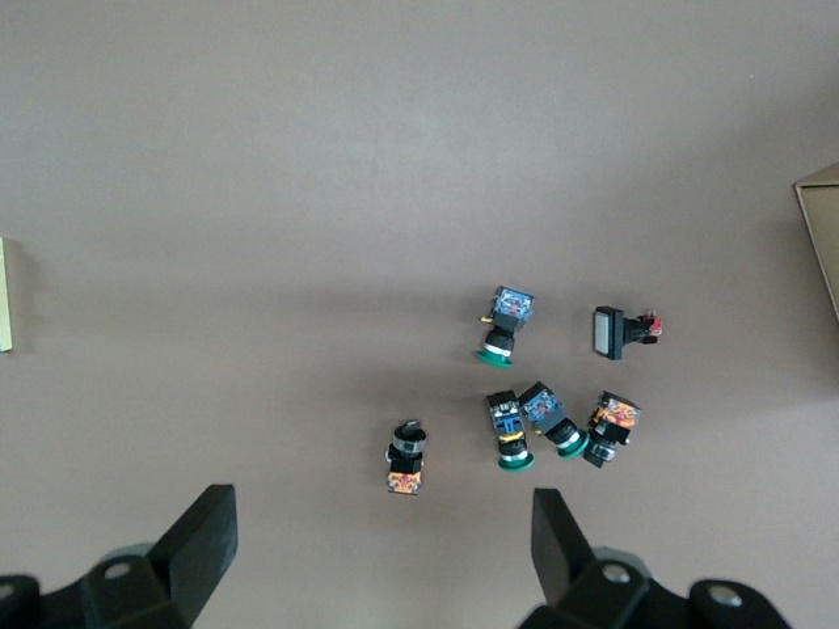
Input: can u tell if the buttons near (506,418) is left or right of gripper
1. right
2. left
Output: 1
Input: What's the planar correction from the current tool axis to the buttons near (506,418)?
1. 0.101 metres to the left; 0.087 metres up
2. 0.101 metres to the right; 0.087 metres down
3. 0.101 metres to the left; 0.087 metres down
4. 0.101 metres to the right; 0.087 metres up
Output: 2
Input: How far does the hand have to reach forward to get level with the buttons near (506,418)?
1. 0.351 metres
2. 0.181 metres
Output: 1
